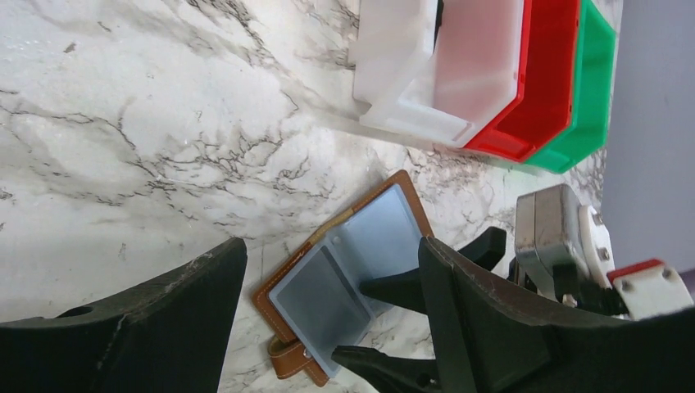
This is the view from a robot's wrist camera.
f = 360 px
Of pixel <583, 19> and pixel <512, 65>, which is a longer way from the camera?
=> pixel <583, 19>
How much deeper does pixel <654, 143> sit in the image than pixel <307, 158> (cm)? Number only.
=> 41
Which is nearer in depth, pixel <482, 260> or pixel <507, 105>?
=> pixel <482, 260>
